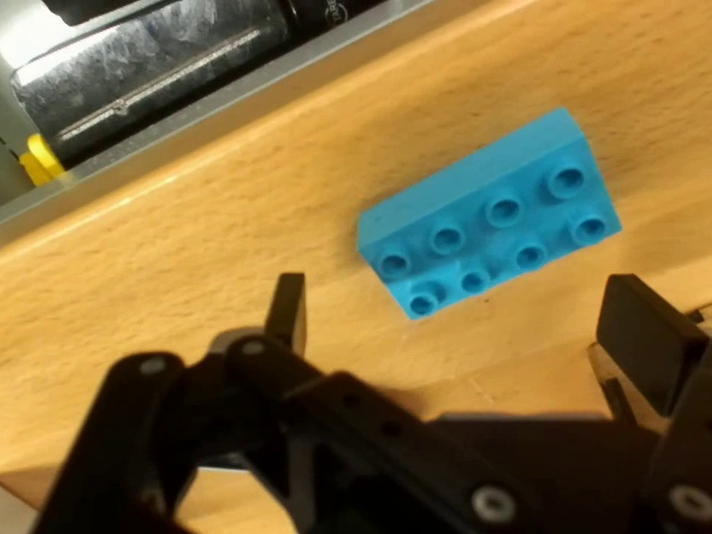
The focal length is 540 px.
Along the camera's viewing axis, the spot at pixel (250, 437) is 4.6 in out.
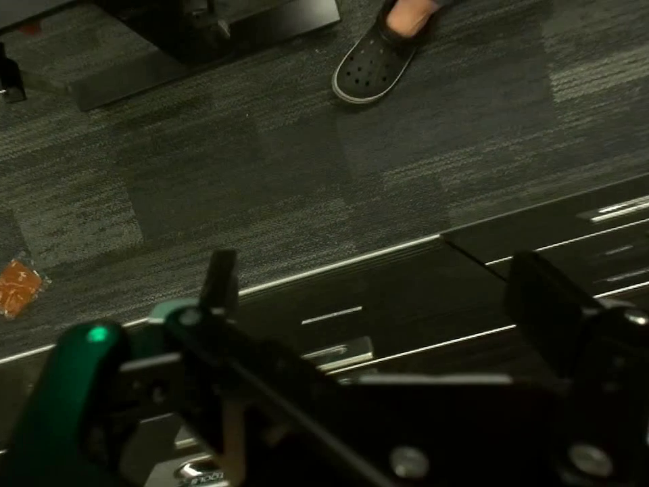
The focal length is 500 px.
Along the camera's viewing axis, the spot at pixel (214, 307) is 4.7 in out.
